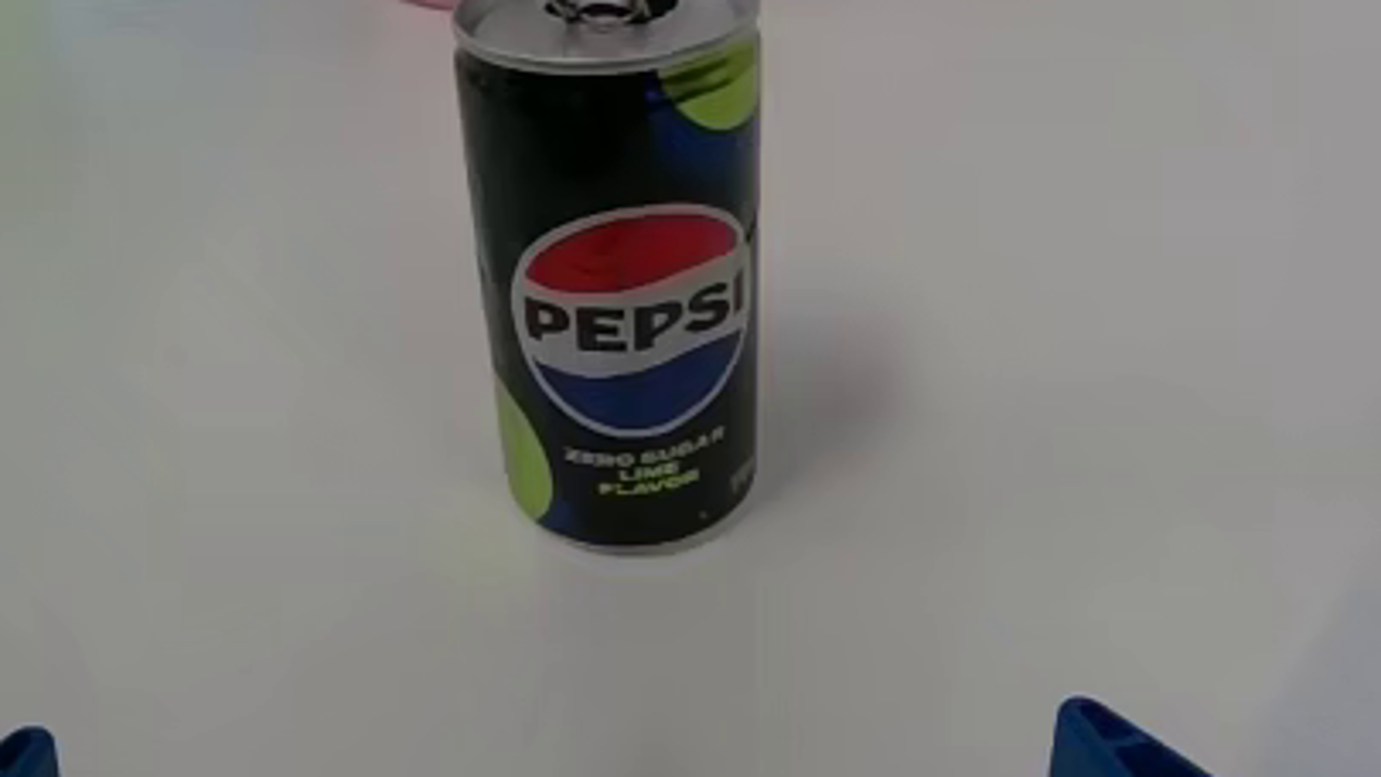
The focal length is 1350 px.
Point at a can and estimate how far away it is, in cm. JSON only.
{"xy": [612, 148], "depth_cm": 21.4}
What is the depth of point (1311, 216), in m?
0.351
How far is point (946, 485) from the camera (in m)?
0.275
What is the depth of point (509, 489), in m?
0.282
